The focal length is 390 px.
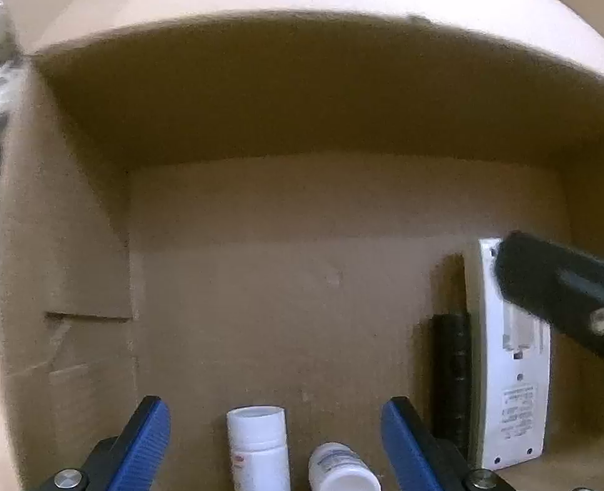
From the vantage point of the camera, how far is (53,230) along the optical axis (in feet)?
0.353

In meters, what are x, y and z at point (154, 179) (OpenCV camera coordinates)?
(-0.076, -0.036, 0.188)

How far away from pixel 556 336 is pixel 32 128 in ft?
0.902

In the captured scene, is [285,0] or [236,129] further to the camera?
[236,129]

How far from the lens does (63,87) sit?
107mm

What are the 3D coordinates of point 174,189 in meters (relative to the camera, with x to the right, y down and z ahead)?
(-0.065, -0.030, 0.188)

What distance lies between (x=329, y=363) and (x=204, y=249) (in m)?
0.083

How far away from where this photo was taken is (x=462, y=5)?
11.7 centimetres

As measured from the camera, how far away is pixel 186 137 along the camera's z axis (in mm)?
164

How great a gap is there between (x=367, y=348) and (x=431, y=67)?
13.0 cm

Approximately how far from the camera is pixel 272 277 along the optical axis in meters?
0.185

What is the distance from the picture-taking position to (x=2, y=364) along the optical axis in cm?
7.3

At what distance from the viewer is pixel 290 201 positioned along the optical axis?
0.633 feet

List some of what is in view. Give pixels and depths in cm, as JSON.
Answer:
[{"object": "white bottle", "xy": [258, 459], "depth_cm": 14.5}, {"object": "open cardboard box", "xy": [80, 274], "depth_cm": 12.5}]

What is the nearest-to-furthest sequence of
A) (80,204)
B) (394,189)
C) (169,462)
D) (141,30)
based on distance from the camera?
(141,30) → (80,204) → (169,462) → (394,189)

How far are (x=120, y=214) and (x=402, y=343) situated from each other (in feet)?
0.502

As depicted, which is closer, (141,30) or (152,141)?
(141,30)

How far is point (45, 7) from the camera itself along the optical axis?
0.098 m
